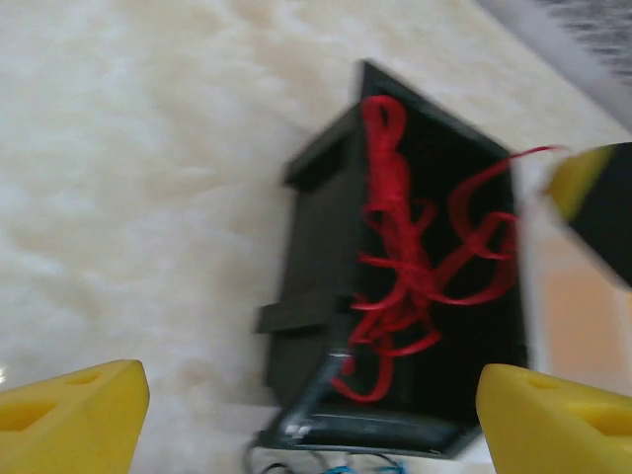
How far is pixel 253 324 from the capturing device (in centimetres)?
20.6

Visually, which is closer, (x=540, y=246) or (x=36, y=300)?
(x=36, y=300)

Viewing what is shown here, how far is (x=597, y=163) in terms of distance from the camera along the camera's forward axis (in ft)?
0.51

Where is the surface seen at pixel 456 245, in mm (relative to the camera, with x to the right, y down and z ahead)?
(92, 3, 243)

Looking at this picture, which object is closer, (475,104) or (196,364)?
(196,364)

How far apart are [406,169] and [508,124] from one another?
22.9cm

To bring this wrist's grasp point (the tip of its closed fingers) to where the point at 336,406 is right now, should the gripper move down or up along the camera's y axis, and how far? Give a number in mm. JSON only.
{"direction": "down", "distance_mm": 39}

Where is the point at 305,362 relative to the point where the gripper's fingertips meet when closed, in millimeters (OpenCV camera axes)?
(-2, 16, 66)

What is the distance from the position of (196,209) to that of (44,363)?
96 millimetres

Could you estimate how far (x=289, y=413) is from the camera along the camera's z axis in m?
0.15

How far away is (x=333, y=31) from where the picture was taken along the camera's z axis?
30.3 centimetres

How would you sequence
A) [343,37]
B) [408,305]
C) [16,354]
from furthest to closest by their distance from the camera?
[343,37], [408,305], [16,354]

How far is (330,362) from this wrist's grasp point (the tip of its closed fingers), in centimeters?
5.0

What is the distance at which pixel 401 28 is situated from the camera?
35.3cm

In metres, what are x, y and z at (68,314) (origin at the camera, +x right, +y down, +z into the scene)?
(-0.103, 0.032, 0.165)

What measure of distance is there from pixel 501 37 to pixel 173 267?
0.47 metres

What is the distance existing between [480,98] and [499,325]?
278 millimetres

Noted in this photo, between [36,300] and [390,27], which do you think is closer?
[36,300]

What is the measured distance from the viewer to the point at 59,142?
0.18 meters

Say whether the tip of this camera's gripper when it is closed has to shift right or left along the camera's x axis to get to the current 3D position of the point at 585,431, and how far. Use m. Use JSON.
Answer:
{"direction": "right", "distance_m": 0.044}

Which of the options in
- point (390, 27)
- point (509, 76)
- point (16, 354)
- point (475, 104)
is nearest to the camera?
point (16, 354)

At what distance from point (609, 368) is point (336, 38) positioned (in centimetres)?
30.7

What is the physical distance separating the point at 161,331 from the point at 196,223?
0.188ft

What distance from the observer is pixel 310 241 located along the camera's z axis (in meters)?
0.20

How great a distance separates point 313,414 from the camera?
0.529 ft

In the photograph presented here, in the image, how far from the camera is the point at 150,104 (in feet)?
0.69

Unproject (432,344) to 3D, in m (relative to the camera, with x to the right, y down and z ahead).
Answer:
(0.075, 0.064, 0.238)
